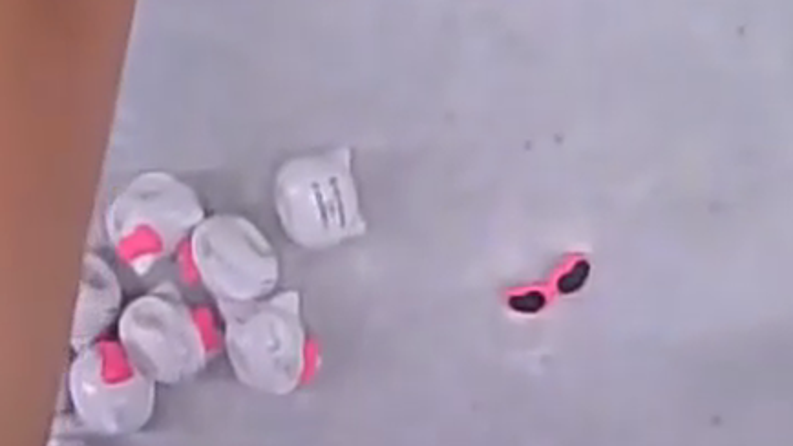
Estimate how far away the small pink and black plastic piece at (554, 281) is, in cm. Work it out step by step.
Edges: (508, 309), (590, 260)
Physical size ≈ 2.5 cm
Apparent size = √((590 - 508)² + (309 - 260)²) = 96 px
Focal length ≈ 1370 px
Distance = focal length · physical size / apparent size = 1370 · 2.5 / 96 = 35.7 cm
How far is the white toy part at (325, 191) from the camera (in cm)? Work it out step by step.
Edges: (308, 154), (326, 247)
Physical size ≈ 2.6 cm
Apparent size = √((326 - 308)² + (247 - 154)²) = 95 px
Distance = focal length · physical size / apparent size = 1370 · 2.6 / 95 = 37.5 cm
